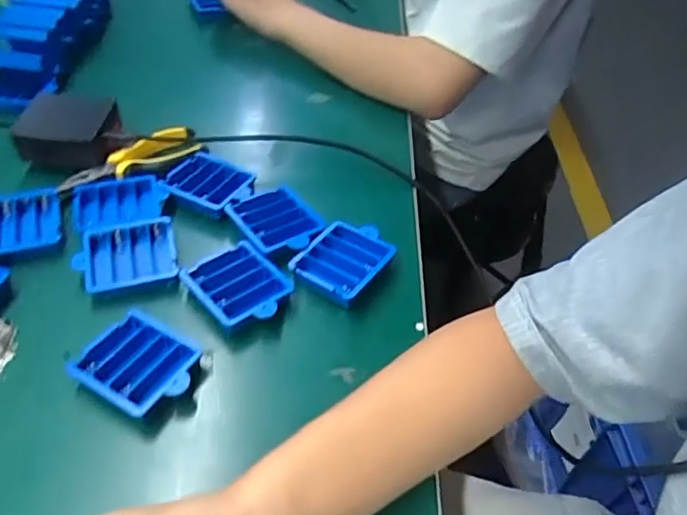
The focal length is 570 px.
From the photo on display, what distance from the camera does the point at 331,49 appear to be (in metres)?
0.659

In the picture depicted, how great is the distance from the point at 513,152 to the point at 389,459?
0.651 m

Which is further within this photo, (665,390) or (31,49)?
(31,49)

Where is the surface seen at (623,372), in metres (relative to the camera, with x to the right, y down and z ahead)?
(0.161, 0.066, 0.327)

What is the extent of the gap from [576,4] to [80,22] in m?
0.596

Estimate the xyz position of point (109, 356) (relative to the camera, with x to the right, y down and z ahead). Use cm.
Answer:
(-16.4, 6.9, 39.9)

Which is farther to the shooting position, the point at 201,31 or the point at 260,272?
the point at 201,31

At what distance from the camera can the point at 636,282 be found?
12.51 inches

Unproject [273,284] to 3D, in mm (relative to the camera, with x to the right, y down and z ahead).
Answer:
(-56, 21, 455)

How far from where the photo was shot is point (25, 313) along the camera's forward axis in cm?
44.4

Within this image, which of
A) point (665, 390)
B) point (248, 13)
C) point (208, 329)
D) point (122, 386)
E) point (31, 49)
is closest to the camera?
point (665, 390)

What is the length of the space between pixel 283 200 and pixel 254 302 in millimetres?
119

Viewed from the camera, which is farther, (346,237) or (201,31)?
(201,31)

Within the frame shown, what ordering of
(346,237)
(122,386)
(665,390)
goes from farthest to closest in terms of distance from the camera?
1. (346,237)
2. (122,386)
3. (665,390)

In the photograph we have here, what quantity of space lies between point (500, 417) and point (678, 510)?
4.23 inches

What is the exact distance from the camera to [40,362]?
1.395ft

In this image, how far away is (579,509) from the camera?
19.44 inches

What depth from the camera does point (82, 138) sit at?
0.520 metres

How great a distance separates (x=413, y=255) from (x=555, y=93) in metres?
0.370

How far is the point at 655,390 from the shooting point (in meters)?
0.326

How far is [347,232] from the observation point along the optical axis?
49.6 cm

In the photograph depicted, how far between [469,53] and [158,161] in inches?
13.13

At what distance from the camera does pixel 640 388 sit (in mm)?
328
